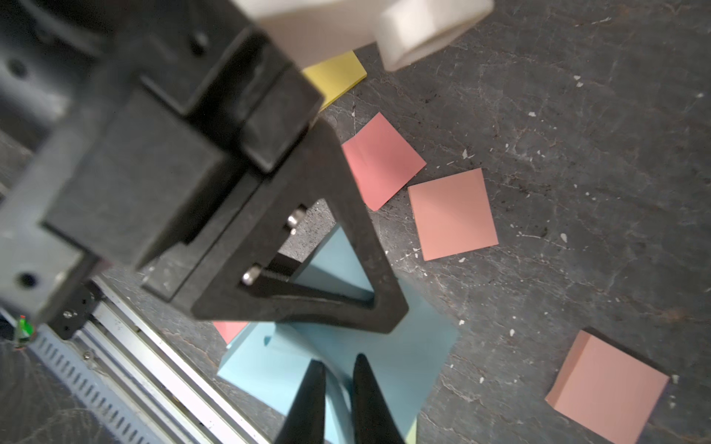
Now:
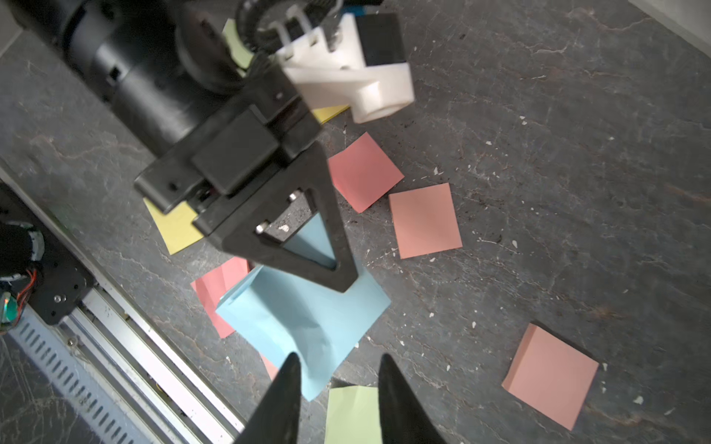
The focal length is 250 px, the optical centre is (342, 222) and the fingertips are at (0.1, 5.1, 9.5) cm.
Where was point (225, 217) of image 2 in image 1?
[188, 274]
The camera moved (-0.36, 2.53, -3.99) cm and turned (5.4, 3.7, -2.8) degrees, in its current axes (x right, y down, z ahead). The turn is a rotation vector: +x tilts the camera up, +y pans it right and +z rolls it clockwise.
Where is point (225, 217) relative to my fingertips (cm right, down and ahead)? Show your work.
In image 1: (188, 274)
Lens distortion: small
Corrected for the turn = (188, 274) rotated by (-5.4, -3.7, 2.8) degrees = (158, 293)
Shift in y = 293 - 217 = 76 px
Pixels from centre = 293 - 222 = 71 px
Depth = (focal length · move down - pixels from centre · move ahead) / shift = (250 · 2.53 - 71 · (-3.99)) / 76 = (632.5 - (-283.29)) / 76 = 915.79 / 76 = 12.0 cm
Right of the camera = (x - centre x) · depth / focal length = (225 - 342) · 12.0 / 250 = -5.6 cm
Down from the camera = (y - centre y) · depth / focal length = (217 - 222) · 12.0 / 250 = -0.2 cm
Offset = (right, down, depth) - fingertips = (-5.6, -0.2, 12.0) - (0.1, 5.1, 9.5) = (-5.7, -5.3, 2.5) cm
Would the fingertips close on that exact spot? no
